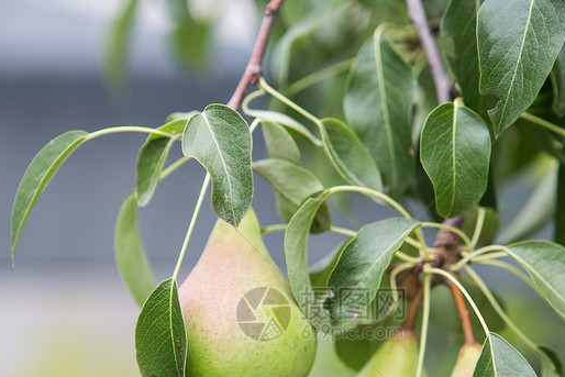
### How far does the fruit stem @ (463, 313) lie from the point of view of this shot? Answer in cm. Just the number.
51.3

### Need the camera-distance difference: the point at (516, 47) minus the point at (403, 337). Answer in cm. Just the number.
-8.5

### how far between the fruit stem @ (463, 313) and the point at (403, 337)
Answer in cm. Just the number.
3.5

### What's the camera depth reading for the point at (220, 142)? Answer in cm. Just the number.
44.3

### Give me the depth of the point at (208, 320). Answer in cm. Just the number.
47.3

